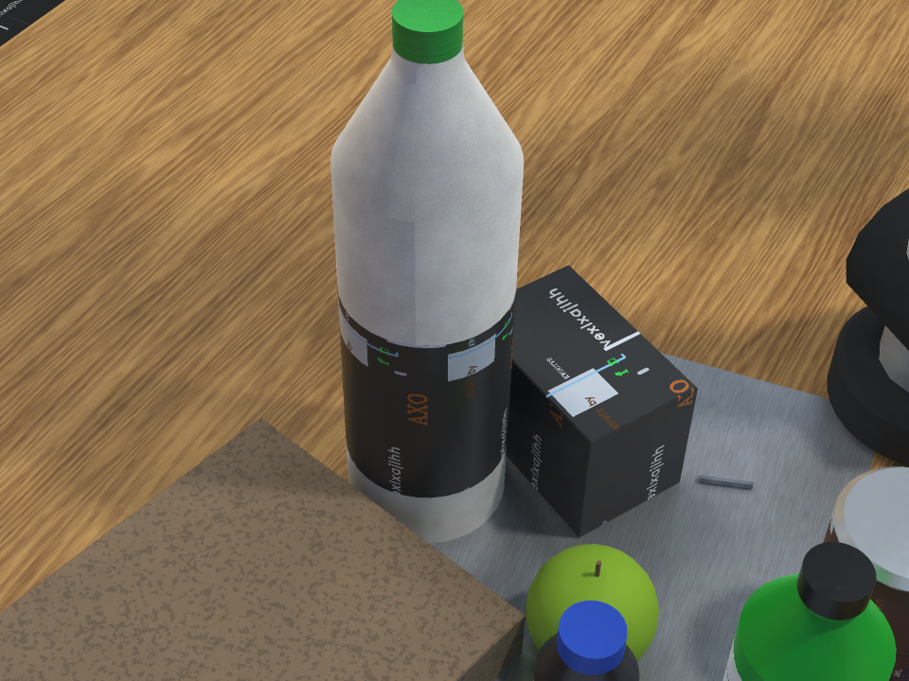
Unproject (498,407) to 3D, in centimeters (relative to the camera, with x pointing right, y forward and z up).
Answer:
(2.3, 77.6, -3.4)

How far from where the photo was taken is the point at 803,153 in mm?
1067

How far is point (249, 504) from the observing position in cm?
79.7

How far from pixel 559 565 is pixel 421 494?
8.8 cm

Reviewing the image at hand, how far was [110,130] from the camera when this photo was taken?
3.522 ft

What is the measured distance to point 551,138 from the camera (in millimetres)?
1075

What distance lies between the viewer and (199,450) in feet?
2.852

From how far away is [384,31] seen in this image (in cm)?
116.4

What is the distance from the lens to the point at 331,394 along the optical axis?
901 mm

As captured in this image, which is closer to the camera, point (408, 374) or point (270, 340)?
point (408, 374)

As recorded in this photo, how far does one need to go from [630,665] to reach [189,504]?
0.256 m

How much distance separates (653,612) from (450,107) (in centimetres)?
27.2

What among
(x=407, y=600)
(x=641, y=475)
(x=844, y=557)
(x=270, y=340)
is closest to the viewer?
(x=844, y=557)

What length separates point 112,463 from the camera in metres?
0.862

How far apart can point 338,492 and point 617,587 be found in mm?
161

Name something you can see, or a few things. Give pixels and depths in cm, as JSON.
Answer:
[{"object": "bottle", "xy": [427, 280], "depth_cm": 68.4}]

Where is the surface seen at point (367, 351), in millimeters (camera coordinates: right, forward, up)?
(-42, 732, -5)

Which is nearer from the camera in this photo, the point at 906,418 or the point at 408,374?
the point at 408,374
